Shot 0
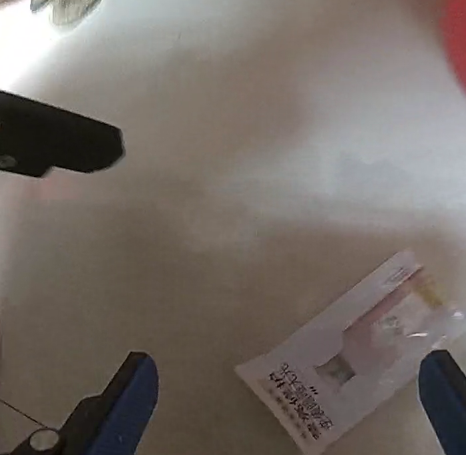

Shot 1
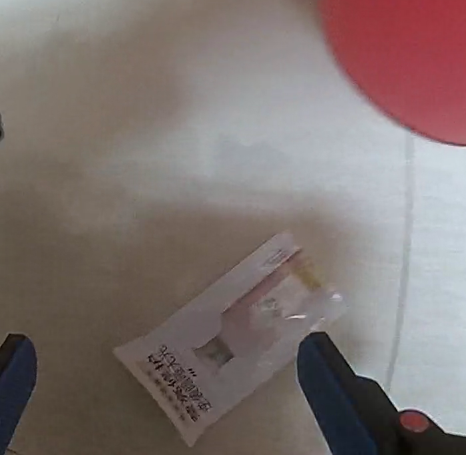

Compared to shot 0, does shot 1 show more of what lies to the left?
No
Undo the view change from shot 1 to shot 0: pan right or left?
Right
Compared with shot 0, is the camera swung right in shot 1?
Yes
